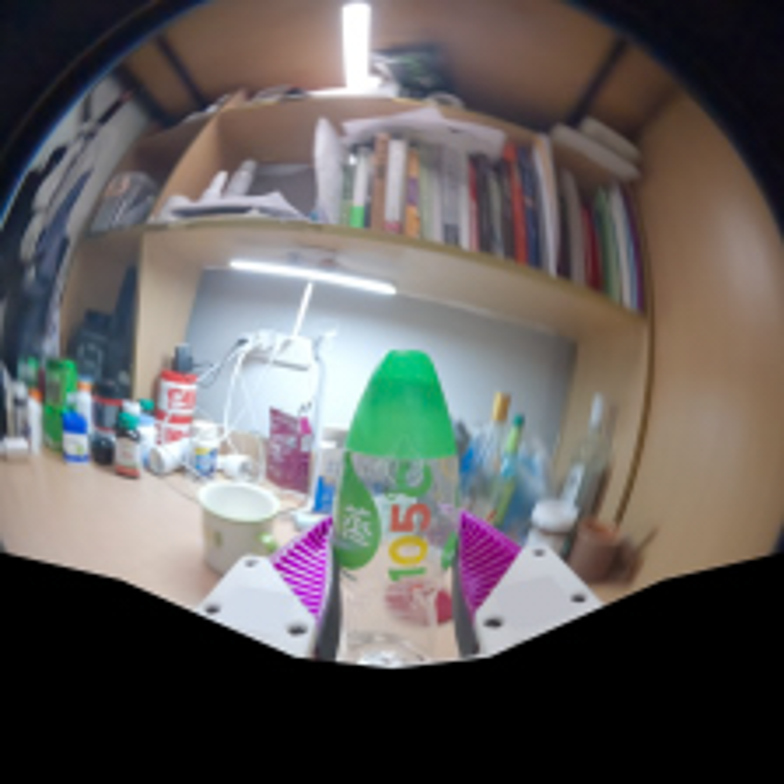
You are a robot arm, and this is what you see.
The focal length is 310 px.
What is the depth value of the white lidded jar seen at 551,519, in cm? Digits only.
39.4
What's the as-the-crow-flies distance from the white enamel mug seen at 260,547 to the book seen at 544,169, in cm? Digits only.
70.2
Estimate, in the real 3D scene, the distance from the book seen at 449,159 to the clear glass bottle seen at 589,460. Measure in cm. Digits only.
61.3
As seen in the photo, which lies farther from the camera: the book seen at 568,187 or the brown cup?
book
